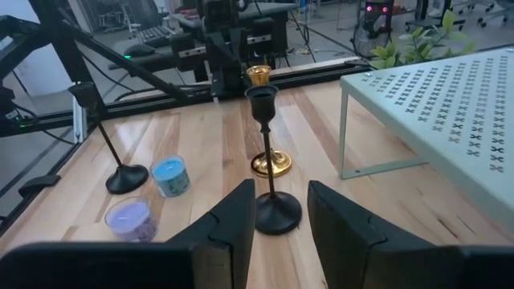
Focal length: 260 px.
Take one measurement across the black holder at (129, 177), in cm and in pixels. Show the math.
True size ≈ 17.2 cm
Edges: (79, 83), (132, 190)
Size in the image = √((132 - 79)² + (190 - 83)²) = 119 px
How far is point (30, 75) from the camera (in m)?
2.982
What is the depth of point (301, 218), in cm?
32.7
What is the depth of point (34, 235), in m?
0.357
